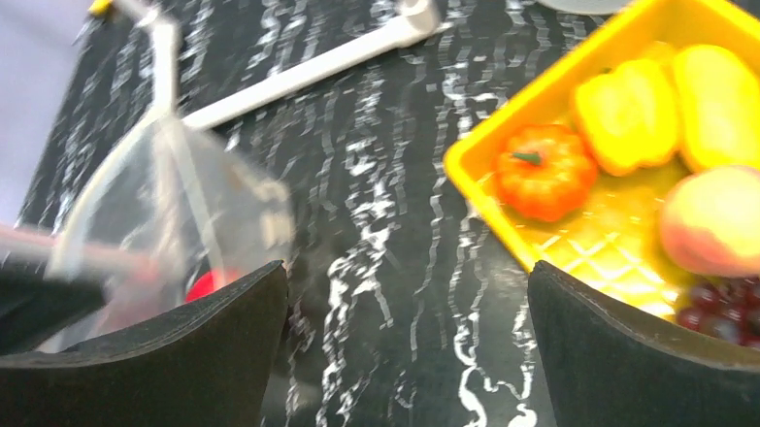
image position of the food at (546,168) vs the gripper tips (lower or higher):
higher
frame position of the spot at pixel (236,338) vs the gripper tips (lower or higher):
lower
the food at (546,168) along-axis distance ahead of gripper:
16.0 cm
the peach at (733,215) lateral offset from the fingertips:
right by 20.9 cm
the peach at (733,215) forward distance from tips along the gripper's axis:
8.1 cm
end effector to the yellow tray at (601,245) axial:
12.4 cm
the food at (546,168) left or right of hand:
right
